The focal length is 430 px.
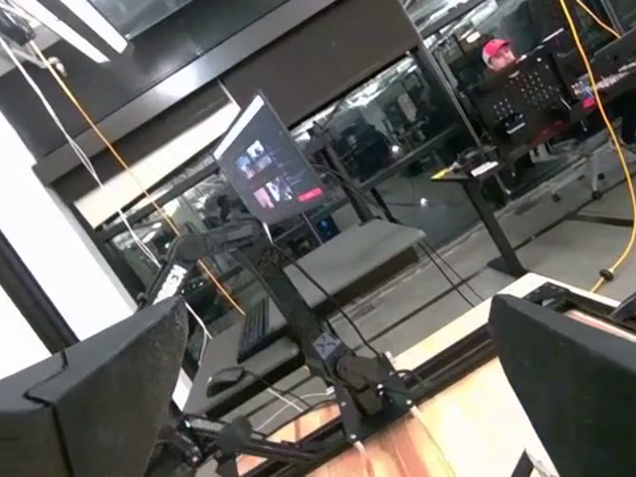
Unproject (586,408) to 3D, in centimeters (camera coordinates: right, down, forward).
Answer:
(4.7, 3.0, 7.7)

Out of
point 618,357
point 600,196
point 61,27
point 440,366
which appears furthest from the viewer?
point 600,196

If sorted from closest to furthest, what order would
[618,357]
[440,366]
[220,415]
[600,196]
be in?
1. [618,357]
2. [440,366]
3. [220,415]
4. [600,196]

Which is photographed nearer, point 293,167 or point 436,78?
point 293,167

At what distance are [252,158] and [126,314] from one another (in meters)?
2.872

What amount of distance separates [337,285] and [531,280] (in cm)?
46.0

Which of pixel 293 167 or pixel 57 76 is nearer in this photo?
pixel 293 167

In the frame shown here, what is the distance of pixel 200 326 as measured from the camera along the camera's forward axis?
373.5 cm

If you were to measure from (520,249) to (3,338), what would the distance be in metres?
3.489

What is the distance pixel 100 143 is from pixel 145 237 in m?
0.863

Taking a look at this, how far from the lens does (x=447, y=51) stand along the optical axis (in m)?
3.527

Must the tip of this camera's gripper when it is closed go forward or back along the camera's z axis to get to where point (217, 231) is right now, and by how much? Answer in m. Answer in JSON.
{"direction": "forward", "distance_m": 0.530}

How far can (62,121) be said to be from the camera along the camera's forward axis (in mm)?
3434

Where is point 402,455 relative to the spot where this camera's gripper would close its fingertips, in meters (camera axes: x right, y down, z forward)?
(0.118, 0.305, 0.533)

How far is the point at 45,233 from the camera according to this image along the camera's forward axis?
10.826ft

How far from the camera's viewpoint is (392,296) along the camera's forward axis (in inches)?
146.66

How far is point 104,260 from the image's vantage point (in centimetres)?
367.9

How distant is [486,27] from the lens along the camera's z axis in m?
3.510

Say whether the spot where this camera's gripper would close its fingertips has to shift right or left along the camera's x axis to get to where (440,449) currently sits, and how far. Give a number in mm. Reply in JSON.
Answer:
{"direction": "right", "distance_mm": 166}

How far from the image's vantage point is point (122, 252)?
146.65 inches

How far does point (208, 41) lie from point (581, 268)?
3.076 meters

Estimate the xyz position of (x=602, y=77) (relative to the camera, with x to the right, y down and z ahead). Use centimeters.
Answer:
(160.4, -91.0, 245.4)

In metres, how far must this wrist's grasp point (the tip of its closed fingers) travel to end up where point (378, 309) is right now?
3.591

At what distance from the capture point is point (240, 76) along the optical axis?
3.444m

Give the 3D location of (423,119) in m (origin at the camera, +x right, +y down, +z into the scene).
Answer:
(0.881, -0.996, 3.630)

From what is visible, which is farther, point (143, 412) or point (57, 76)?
point (57, 76)

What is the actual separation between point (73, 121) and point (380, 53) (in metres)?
2.570
